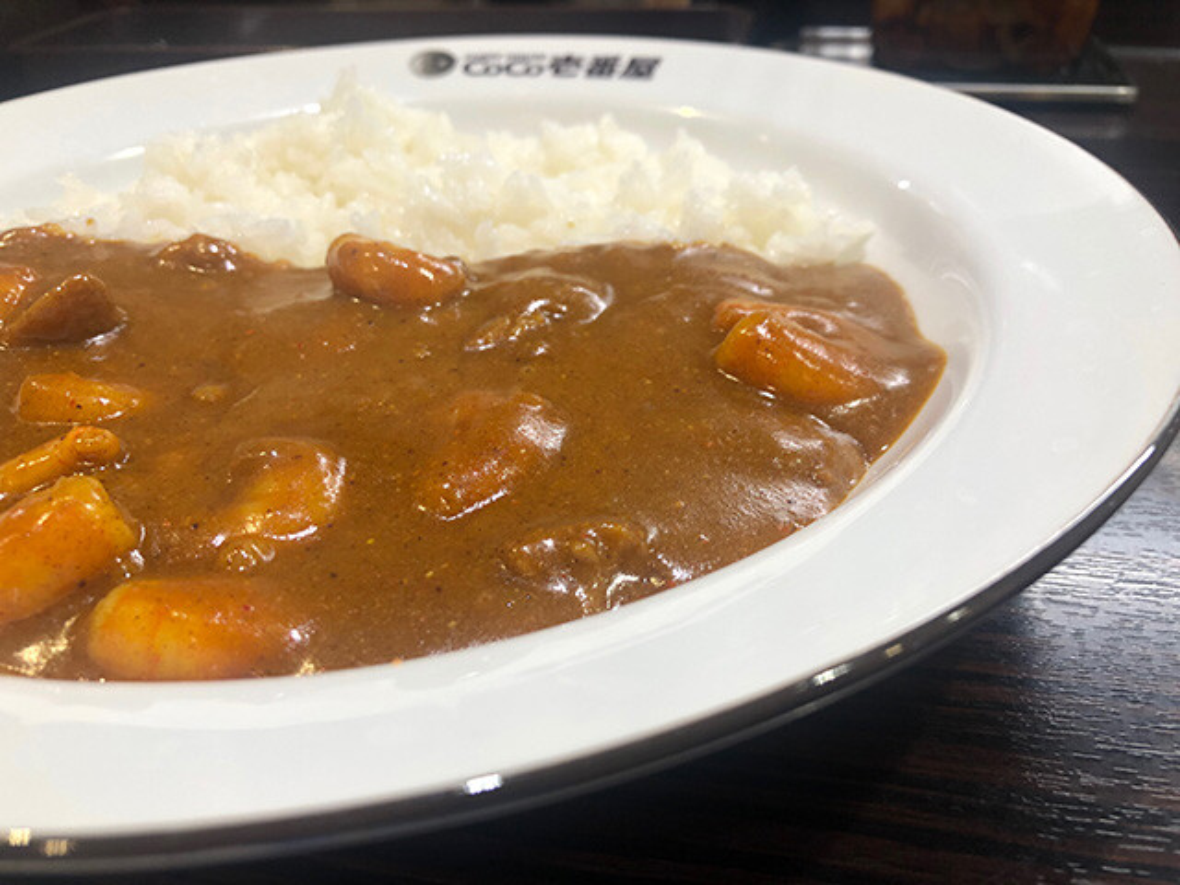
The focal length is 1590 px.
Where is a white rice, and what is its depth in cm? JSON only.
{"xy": [450, 188], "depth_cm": 38.9}
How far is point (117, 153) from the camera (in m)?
0.426
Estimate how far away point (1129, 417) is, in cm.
27.1
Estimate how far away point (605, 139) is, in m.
0.425
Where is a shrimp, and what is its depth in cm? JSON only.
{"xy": [194, 629], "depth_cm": 25.9}
